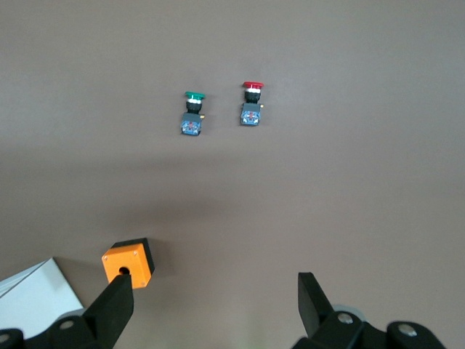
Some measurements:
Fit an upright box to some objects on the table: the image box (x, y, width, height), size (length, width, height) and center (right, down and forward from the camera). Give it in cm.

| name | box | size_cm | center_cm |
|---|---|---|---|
| small blue toy figure | [240, 81, 24, 45] | [7.7, 3.7, 2.6] | [3.6, -13.3, 53.2] |
| small blue toy figure | [181, 92, 24, 44] | [7.7, 3.7, 2.8] | [-7.3, -11.4, 53.4] |

